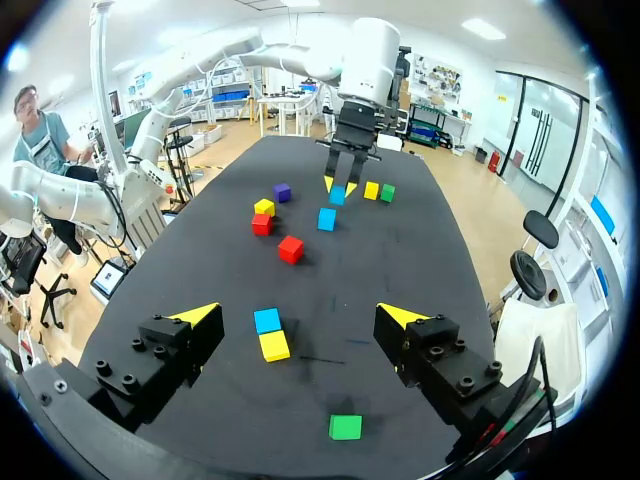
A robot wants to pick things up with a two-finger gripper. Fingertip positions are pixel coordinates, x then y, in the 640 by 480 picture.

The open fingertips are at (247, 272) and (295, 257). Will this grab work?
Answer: No

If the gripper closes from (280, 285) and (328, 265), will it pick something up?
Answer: No

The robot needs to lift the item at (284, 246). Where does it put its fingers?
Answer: [[276, 246], [307, 261]]

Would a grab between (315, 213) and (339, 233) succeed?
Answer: Yes

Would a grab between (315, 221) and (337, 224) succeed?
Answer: Yes

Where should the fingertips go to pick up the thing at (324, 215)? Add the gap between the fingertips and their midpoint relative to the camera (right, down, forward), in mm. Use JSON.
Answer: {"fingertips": [[314, 220], [338, 224]], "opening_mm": 50, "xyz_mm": [39, -20, 417]}

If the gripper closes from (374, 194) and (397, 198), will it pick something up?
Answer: No

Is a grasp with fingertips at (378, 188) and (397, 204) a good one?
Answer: Yes

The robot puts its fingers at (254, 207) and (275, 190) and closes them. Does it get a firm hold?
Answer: No

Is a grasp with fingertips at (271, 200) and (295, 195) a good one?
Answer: Yes

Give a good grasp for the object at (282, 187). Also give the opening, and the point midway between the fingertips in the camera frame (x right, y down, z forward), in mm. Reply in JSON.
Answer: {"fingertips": [[271, 199], [292, 193]], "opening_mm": 53, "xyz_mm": [-56, -84, 482]}

